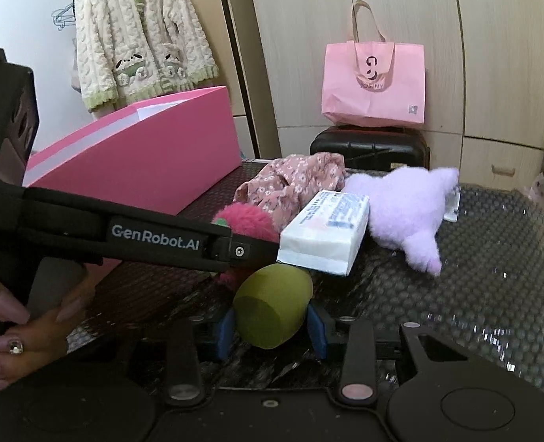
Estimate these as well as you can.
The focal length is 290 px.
Prompt: how far is point column 505, row 141 from point column 482, row 262 in real life
Give it in centimeters. Leave out the unit.
Response: 93

Prompt: Are the camera and point column 327, row 188 separated by more than 10 cm? (yes/no)
Response: yes

Prompt: If you measured from the camera, would point column 283, row 355 or point column 262, row 194 be closer?
Response: point column 283, row 355

Prompt: Depth difference? point column 243, row 241 vs. point column 279, row 413. Give it in centimeters. Leave out the unit.
Response: 9

